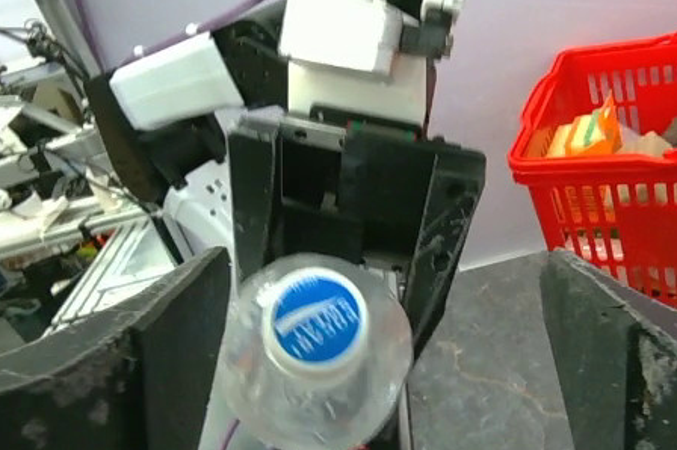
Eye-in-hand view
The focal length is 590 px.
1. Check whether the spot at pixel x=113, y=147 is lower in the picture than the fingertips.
no
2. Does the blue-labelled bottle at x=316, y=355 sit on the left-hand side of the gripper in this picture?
yes
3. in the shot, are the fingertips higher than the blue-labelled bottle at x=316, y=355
yes
